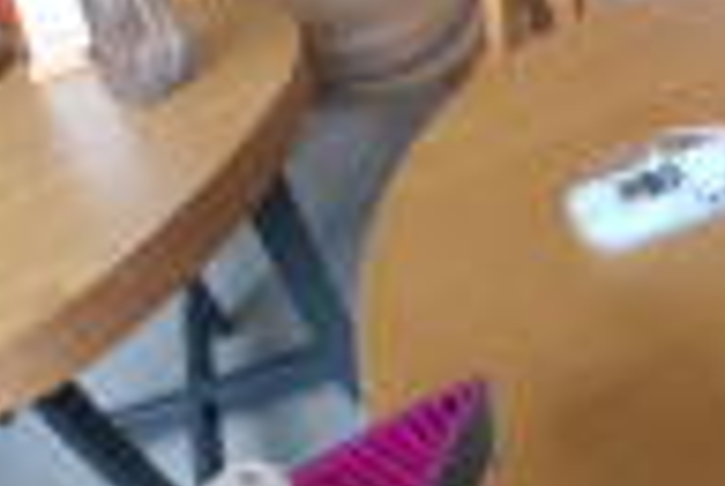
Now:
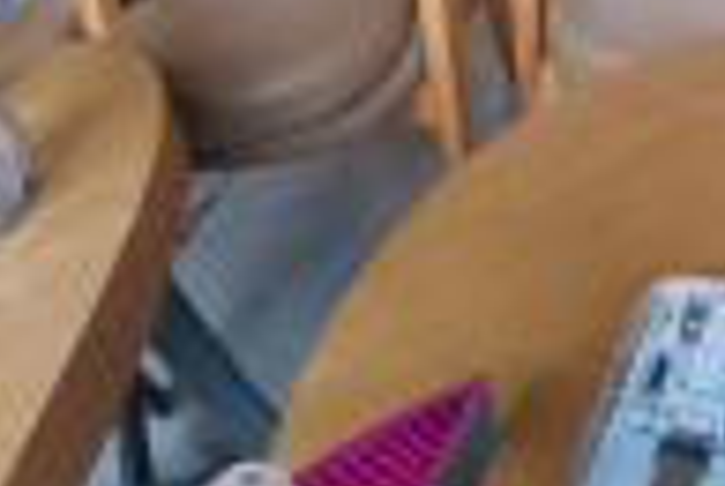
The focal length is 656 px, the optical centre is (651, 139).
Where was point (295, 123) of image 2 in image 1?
[378, 69]
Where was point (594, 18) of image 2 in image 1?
out of view
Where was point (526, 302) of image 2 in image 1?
[560, 102]
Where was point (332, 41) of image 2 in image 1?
[412, 9]
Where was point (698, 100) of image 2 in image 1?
[677, 16]
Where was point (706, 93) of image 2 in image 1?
[683, 13]
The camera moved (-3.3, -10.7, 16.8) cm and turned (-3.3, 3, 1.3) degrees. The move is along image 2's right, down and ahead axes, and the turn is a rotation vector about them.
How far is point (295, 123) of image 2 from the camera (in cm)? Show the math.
Match in image 1: (378, 69)
Lens distortion: too large to triangulate
Depth ≈ 57.6 cm
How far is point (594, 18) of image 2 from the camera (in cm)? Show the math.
Match in image 1: out of view, so can't triangulate
Depth ≈ 61.3 cm
